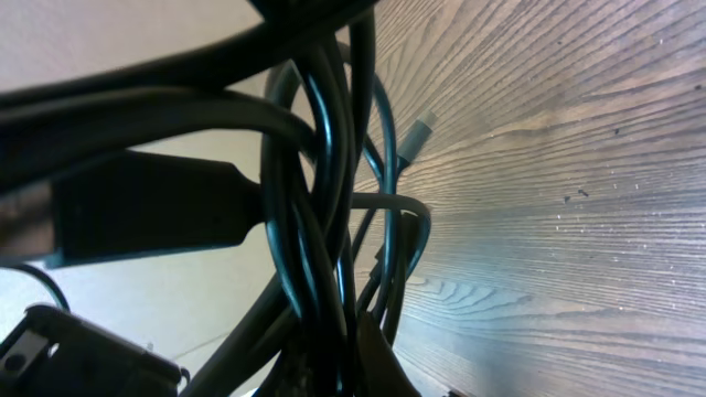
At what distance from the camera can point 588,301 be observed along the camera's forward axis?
0.973ft

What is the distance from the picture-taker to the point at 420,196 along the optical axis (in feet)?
1.488

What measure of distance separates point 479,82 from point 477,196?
0.115m

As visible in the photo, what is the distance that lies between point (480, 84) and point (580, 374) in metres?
0.284

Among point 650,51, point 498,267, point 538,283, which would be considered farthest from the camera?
point 498,267

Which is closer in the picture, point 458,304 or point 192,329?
point 458,304

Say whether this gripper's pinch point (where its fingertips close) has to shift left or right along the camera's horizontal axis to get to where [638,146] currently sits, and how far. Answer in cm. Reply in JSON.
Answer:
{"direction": "right", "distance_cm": 18.3}

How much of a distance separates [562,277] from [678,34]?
0.650 ft

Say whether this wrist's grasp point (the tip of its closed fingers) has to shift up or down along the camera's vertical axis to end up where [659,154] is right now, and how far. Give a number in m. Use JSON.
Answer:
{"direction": "up", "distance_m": 0.060}

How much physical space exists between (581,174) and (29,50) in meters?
0.835

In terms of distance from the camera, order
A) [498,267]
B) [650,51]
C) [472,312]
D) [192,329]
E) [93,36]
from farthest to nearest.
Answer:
[192,329]
[93,36]
[472,312]
[498,267]
[650,51]

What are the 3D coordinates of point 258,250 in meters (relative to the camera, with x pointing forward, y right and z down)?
(0.899, -0.230, 0.136)

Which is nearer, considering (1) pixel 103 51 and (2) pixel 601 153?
(2) pixel 601 153

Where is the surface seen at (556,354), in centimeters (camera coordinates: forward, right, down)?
(34.9, 20.3, 15.5)

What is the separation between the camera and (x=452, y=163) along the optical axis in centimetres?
38.0

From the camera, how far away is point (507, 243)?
13.85 inches

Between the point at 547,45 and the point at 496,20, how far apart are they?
4.7 centimetres

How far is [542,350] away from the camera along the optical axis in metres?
0.365

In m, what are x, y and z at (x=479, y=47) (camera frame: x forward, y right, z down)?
(0.299, 0.108, -0.125)

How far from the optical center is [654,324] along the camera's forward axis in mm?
257

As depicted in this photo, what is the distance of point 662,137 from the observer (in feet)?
0.698

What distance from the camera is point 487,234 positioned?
37.4cm

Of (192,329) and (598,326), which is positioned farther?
(192,329)

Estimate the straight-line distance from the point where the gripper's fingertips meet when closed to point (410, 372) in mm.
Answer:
690

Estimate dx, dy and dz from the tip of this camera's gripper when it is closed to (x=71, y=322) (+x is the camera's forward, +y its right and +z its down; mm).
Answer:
(45, -110, 15)

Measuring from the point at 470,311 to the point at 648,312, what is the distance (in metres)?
0.212

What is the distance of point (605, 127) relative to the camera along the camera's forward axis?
0.238 m
